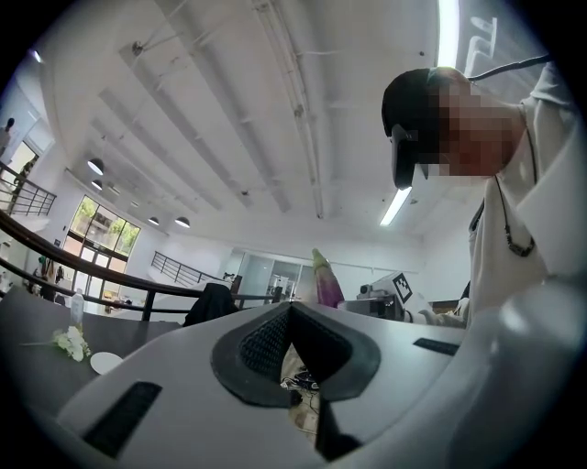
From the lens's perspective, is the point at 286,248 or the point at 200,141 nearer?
the point at 200,141

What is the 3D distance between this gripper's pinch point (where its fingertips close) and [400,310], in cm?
22.9

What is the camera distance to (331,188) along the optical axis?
2.894 metres

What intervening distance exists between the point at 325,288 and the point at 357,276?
3.680m

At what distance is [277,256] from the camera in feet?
18.494

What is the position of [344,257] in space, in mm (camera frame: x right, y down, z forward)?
(1429, 608, 3611)

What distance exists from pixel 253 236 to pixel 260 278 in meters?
2.087

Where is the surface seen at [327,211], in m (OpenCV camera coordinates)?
(0.981, -0.663, 3.669)

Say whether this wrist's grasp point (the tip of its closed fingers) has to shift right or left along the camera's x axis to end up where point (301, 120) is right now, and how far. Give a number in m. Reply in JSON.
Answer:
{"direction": "right", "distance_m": 0.132}

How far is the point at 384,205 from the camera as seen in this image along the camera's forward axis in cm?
293.4

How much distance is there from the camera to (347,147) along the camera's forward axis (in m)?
2.044

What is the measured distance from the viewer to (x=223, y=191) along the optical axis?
4.276m

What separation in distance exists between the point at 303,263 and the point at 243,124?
15.877ft

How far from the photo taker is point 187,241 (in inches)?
213.14

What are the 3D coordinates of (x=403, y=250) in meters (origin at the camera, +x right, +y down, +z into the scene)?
(3.035, 0.410, 3.193)

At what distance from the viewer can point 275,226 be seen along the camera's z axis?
4579mm

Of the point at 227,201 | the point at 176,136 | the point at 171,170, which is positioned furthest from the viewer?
the point at 227,201

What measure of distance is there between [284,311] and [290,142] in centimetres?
280.7

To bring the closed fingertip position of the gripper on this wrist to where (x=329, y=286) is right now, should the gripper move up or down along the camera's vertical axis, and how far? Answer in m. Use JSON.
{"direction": "down", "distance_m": 0.033}

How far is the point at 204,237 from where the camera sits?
5.223 metres

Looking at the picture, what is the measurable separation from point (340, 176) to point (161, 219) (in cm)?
769.4

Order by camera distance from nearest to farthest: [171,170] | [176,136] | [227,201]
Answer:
[176,136]
[171,170]
[227,201]

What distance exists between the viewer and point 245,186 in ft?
12.840

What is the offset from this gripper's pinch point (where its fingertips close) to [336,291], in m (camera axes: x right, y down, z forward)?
(0.067, 0.041, 0.108)

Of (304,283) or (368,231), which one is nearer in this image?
(368,231)

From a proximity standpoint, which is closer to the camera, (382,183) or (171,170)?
(382,183)

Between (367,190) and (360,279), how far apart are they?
2.220 m
